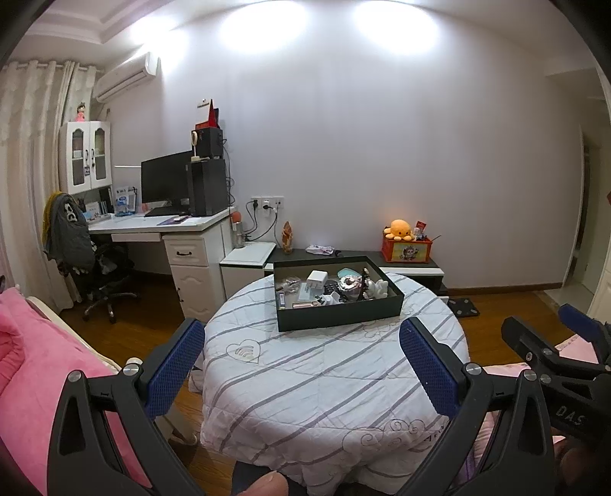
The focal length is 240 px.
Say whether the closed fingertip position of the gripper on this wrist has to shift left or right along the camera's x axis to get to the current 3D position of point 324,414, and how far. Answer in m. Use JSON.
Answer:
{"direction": "right", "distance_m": 0.034}

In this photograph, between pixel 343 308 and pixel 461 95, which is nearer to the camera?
pixel 343 308

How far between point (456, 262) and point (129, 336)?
8.641ft

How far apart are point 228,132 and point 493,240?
7.766 feet

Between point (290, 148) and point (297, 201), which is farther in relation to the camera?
point (297, 201)

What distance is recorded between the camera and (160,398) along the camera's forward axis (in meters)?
0.063

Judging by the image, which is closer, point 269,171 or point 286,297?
point 286,297

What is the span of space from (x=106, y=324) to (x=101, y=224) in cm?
86.9

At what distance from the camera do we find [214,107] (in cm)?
147.5

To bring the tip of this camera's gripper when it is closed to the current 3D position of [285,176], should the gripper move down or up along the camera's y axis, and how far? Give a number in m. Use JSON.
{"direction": "up", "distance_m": 0.567}

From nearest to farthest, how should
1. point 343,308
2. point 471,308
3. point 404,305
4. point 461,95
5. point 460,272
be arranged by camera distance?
1. point 343,308
2. point 404,305
3. point 461,95
4. point 471,308
5. point 460,272

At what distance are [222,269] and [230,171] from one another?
736 mm

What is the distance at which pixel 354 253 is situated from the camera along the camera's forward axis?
66.70 inches

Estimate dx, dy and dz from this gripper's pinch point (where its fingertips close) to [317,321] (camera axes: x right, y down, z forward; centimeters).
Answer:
(3.7, 10.8, 33.3)

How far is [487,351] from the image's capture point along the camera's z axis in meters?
1.082

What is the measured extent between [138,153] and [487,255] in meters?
3.296

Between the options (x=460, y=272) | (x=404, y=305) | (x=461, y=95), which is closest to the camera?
(x=404, y=305)

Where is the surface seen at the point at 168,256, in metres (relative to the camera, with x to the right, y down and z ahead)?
(-0.828, 0.033, 1.326)

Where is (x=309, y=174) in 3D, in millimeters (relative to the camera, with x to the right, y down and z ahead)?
(67, -538, 1596)

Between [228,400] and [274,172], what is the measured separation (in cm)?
153.7

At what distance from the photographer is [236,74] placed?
1.370 m

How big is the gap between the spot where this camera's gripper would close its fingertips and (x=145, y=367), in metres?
0.087

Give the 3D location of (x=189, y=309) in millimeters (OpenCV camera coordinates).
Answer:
(-770, 403, 1477)

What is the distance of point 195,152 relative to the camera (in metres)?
1.325

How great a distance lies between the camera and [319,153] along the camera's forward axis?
60.33 inches

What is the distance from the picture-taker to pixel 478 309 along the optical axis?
1.516m

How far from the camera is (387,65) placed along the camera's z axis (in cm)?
122.5
